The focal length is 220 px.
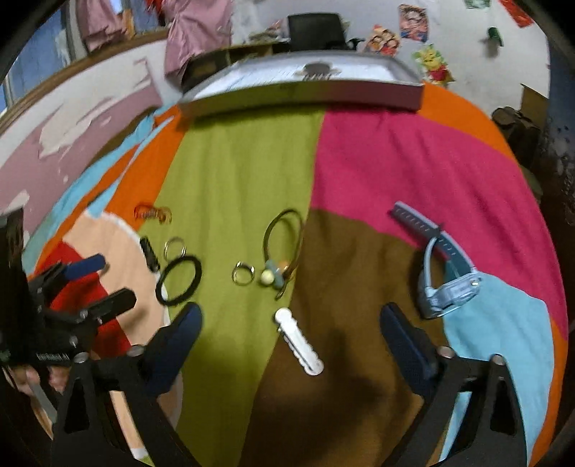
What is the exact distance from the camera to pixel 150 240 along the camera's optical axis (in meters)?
0.231

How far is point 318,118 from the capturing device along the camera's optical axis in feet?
0.741

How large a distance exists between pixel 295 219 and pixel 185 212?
0.130 metres

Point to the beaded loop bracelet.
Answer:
[282,247]

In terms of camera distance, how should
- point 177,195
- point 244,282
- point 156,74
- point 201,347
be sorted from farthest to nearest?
point 156,74, point 177,195, point 244,282, point 201,347

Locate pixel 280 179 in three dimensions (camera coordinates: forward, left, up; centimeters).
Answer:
(22.0, 0.9, 6.4)

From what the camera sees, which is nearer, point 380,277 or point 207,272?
point 380,277

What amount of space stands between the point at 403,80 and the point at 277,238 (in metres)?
0.309

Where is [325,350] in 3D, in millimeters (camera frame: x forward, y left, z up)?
(142, -26, -77)

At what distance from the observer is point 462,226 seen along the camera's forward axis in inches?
6.32

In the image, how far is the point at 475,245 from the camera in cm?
15.1

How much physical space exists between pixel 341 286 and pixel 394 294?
43 mm

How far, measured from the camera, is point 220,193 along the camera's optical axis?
0.755ft

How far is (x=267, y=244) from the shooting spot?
0.203 m

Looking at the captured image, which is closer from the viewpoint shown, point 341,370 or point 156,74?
point 341,370

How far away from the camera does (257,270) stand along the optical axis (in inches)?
7.71

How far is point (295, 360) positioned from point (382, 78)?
0.394 metres

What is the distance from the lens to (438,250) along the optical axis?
16.0 cm
